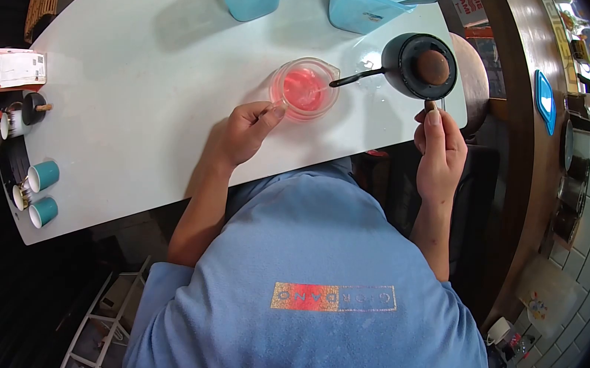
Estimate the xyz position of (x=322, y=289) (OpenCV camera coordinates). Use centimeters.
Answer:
(2.4, 8.8, 17.6)

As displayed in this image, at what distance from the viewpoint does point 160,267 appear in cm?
29.8

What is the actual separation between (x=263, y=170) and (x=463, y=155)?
0.316 m

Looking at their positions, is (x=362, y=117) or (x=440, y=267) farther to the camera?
(x=362, y=117)

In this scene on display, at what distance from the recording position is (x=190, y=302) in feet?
0.561

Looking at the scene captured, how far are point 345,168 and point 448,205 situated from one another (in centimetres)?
39.4

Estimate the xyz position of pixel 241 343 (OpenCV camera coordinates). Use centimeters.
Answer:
(-3.7, 11.8, 13.5)

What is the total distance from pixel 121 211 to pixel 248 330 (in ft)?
1.359

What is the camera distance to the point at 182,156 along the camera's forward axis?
14.42 inches

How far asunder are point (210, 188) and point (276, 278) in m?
0.186

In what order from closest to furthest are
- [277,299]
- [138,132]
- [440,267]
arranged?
[277,299] → [440,267] → [138,132]

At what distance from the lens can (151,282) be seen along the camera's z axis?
263mm

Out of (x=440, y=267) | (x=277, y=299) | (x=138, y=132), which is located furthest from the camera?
(x=138, y=132)

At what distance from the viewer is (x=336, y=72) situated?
278 mm

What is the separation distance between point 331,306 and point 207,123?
332 mm

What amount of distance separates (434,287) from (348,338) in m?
0.111

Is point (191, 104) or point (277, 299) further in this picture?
point (191, 104)

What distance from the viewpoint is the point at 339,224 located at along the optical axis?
0.262 metres

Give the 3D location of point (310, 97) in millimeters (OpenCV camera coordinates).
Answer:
(27, -144, 363)

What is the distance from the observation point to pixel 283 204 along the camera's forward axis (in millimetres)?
302

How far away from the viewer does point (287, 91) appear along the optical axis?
1.150 feet

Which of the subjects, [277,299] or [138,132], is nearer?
[277,299]

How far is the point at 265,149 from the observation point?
0.388 metres
